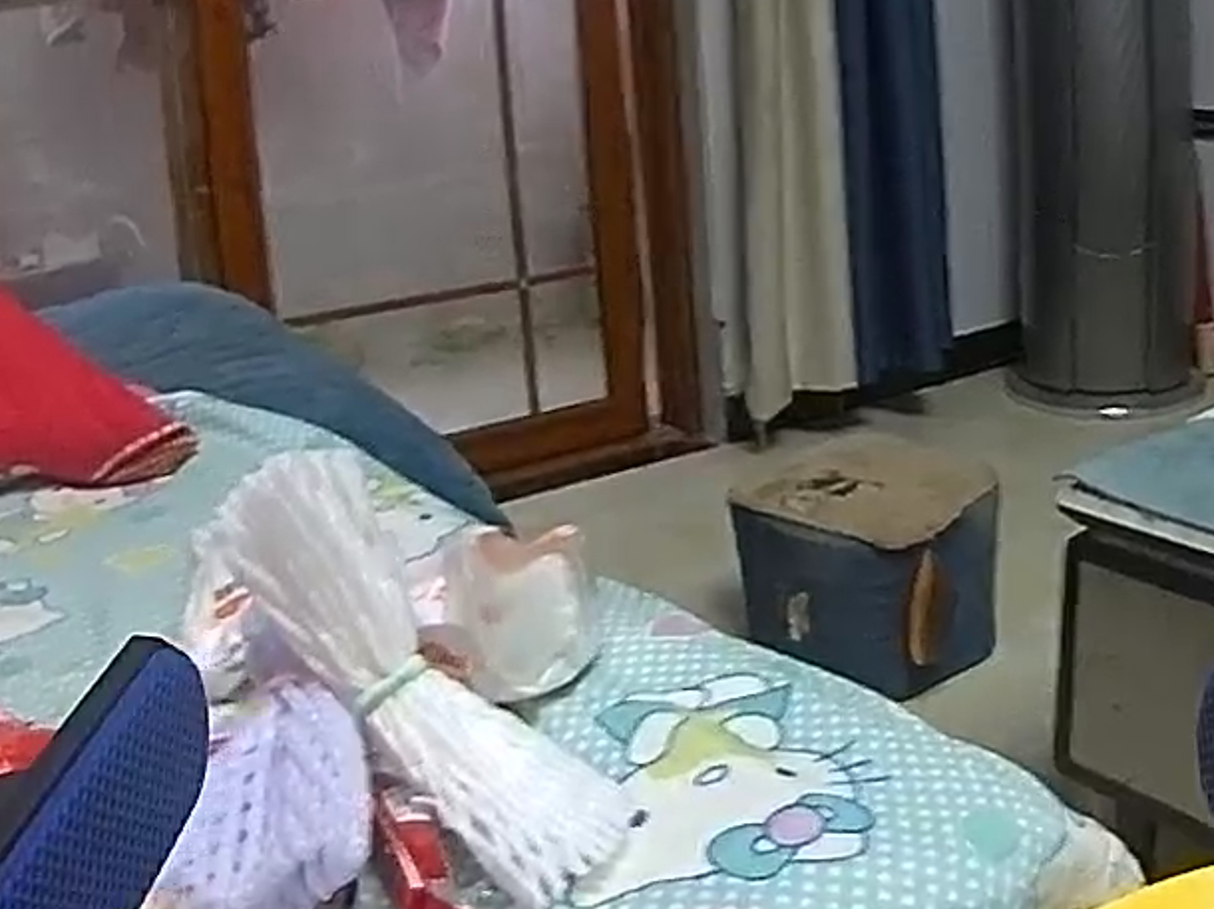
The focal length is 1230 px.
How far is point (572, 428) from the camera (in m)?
2.361
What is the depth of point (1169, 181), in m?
2.354
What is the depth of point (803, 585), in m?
1.416
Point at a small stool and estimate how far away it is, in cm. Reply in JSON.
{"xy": [864, 544], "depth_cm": 134.9}
